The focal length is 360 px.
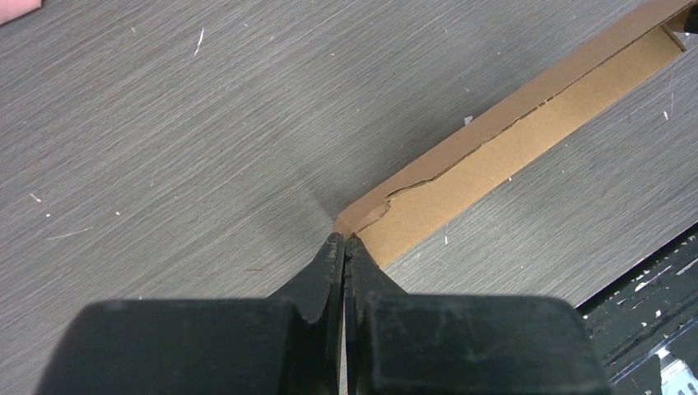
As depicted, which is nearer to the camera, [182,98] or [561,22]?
[182,98]

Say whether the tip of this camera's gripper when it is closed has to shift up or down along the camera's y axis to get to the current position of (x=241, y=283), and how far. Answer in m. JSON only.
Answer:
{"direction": "down", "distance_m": 0.052}

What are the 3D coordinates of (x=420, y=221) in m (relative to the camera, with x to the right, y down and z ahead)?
(0.034, 0.010, 0.168)

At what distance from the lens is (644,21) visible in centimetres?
17.6

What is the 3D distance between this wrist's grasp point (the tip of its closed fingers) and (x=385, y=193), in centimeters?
3.4

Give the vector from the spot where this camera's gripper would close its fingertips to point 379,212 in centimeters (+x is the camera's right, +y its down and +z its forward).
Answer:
(1.7, -1.2, 1.4)

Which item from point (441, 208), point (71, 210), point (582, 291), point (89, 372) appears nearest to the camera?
point (89, 372)

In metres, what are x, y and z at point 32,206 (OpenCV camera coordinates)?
(-0.260, 0.005, 0.290)

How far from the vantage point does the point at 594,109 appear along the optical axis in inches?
7.03

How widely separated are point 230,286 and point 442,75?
0.844 feet

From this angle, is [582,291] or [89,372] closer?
[89,372]

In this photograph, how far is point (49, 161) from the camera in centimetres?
29.1

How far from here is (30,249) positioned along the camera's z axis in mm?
289

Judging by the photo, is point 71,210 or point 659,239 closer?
point 71,210

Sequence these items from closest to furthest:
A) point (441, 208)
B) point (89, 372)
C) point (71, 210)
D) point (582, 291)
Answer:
point (89, 372) → point (441, 208) → point (71, 210) → point (582, 291)

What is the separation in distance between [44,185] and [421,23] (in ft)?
1.14

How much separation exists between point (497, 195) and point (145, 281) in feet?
1.01

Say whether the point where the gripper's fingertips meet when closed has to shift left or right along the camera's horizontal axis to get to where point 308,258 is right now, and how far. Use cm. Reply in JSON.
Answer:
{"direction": "left", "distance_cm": 3.2}

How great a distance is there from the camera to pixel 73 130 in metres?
0.29

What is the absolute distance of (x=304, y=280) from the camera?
0.09m

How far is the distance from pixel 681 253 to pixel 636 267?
43mm

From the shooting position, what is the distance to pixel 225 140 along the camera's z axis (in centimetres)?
30.0

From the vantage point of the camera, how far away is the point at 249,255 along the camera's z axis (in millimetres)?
298

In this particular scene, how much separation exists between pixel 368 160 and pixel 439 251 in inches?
3.90

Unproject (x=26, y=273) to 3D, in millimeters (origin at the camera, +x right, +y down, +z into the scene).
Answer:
(-264, 60, 288)

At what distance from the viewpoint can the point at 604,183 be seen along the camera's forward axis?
1.040 ft

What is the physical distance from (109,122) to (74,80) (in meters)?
0.05
